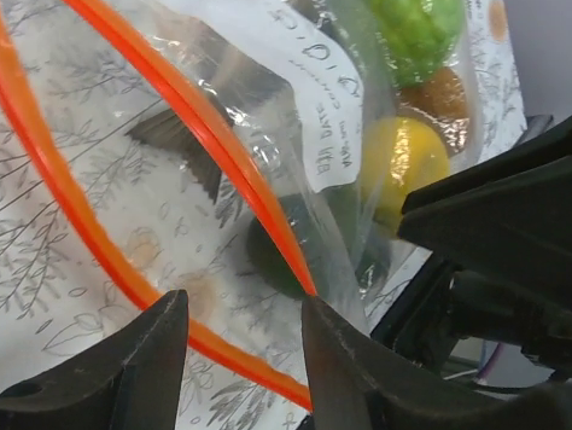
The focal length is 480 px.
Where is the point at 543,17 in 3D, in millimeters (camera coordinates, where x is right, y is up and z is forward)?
(264, 202, 521)

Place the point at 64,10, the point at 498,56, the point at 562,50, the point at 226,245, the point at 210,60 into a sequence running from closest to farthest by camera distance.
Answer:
the point at 210,60
the point at 64,10
the point at 226,245
the point at 498,56
the point at 562,50

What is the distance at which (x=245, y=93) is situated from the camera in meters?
0.166

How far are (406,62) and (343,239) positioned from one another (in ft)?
0.371

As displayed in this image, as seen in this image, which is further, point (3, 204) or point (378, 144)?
point (378, 144)

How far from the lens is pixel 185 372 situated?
22.9cm

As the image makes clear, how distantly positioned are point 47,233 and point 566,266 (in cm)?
20.9

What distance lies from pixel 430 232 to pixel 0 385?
188mm

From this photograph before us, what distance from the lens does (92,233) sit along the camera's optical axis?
0.617 feet

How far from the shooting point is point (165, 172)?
222 mm

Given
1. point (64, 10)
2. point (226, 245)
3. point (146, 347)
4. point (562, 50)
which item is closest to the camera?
point (146, 347)

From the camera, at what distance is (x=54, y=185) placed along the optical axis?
0.177 m

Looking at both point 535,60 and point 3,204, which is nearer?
point 3,204

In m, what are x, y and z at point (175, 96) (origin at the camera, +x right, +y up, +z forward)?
(-0.032, 0.034, 0.136)

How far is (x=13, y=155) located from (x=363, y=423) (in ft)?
0.545

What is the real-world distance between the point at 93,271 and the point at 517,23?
52.5 centimetres

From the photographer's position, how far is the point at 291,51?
0.559 feet

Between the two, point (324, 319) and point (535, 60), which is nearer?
point (324, 319)

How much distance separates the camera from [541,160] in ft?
0.693

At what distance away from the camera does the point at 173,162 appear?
225mm

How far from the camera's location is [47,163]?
175 millimetres

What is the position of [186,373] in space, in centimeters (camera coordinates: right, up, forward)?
(-5.0, -7.9, 22.9)

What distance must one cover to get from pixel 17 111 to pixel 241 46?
0.280ft
